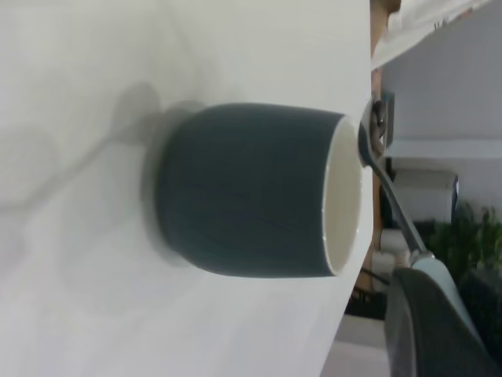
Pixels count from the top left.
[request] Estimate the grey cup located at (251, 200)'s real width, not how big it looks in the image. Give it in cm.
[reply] 11 cm
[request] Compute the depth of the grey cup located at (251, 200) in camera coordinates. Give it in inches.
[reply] 9 in
